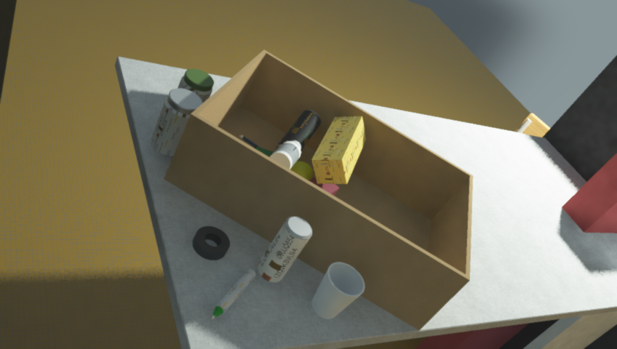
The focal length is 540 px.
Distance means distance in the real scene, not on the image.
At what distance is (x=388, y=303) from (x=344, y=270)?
0.143 m

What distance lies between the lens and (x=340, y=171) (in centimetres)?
117.4

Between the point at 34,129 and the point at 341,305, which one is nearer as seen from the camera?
the point at 341,305

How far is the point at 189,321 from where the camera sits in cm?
87.6

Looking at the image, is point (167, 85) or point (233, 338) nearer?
point (233, 338)

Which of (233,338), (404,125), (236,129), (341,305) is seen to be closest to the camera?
(233,338)

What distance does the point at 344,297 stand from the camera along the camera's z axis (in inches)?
37.67

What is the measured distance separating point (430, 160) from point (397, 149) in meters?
0.084

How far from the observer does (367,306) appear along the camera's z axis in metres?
1.086

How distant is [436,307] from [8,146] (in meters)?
1.893

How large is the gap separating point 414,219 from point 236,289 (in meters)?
0.605

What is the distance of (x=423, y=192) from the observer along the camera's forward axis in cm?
139.2

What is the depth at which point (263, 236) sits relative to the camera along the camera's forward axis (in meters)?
1.092

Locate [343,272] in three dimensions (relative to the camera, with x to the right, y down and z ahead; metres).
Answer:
(0.066, 0.183, 1.019)

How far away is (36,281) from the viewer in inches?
72.02

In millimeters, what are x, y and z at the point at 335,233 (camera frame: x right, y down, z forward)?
(52, 113, 1040)

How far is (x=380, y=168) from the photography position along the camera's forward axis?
4.563ft

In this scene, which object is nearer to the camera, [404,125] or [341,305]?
[341,305]

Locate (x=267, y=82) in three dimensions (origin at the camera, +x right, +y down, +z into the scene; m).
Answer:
(-0.103, -0.230, 1.359)

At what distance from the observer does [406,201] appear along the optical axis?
4.652 feet

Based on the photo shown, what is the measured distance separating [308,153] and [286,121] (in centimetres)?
10.1

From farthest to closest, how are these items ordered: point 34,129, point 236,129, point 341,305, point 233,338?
point 34,129 > point 236,129 > point 341,305 > point 233,338

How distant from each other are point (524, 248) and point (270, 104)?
2.713 feet
